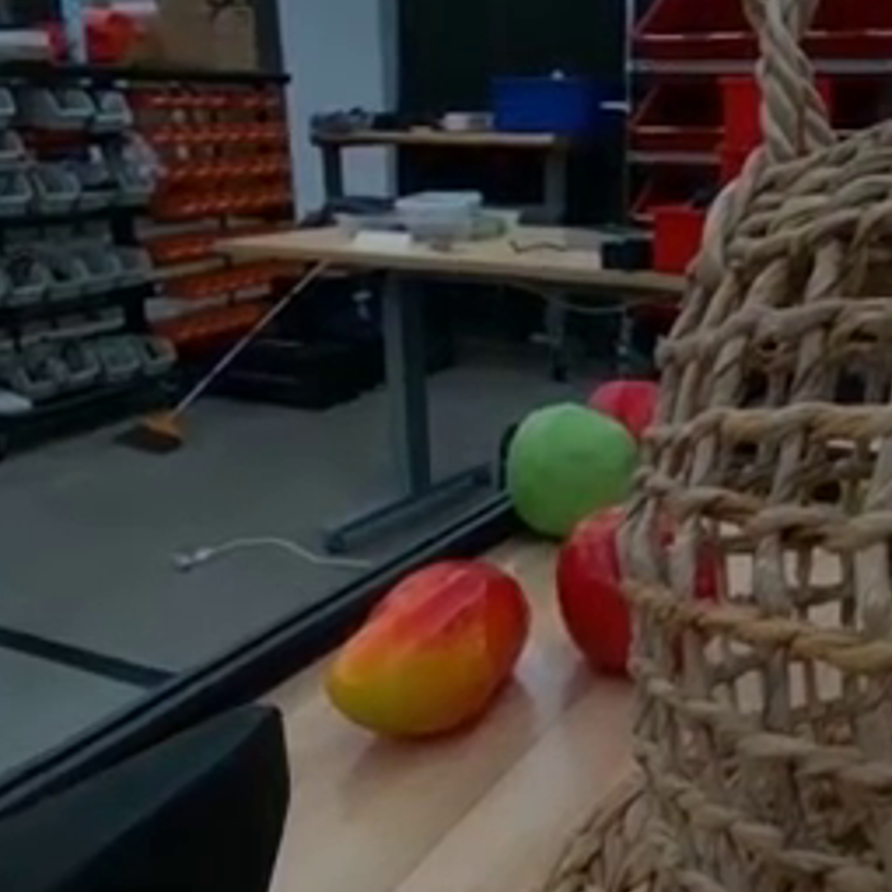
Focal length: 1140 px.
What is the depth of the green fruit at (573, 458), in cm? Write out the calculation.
Real size ≈ 7.5 cm
Opposite edges: (512, 497), (625, 426)
Size in the image = √((625 − 512)² + (497 − 426)²) = 133 px
Distance = focal length × real size ÷ size in the image = 1140 × 7.5 ÷ 133 = 64.3 cm
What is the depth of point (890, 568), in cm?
16.6
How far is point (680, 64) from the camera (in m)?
3.62
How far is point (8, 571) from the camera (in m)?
2.56
